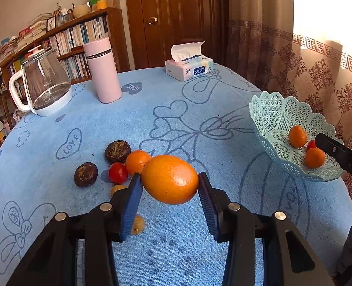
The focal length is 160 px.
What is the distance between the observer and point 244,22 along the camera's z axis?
0.664m

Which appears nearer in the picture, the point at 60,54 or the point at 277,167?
the point at 277,167

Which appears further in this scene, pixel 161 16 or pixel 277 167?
pixel 161 16

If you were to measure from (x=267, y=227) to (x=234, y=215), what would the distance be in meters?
0.021

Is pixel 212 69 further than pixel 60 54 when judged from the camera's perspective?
No

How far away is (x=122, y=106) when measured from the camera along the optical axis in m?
0.337

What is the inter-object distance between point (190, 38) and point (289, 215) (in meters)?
1.311

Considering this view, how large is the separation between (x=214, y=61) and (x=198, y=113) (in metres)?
1.114

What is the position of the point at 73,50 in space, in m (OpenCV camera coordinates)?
(-0.829, -0.747, 0.929)

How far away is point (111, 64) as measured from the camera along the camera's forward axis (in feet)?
1.033

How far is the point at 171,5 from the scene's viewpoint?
877 millimetres

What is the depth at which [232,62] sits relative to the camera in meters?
0.945

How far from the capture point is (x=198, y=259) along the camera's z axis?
13.4 centimetres

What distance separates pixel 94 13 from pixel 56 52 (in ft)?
1.789

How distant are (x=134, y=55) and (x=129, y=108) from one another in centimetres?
109.3

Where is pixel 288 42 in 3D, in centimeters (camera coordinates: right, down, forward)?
(63.6, -54.6, 57.7)

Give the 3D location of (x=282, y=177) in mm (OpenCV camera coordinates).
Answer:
(161, 53, 198)

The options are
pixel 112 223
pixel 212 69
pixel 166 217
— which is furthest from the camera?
pixel 212 69

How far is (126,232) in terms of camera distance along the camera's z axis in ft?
0.228

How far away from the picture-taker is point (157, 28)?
1.013m

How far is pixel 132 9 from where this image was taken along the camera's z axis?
0.884 m

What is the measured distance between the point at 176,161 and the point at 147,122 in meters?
0.201

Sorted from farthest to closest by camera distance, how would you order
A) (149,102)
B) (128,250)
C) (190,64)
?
(190,64) → (149,102) → (128,250)
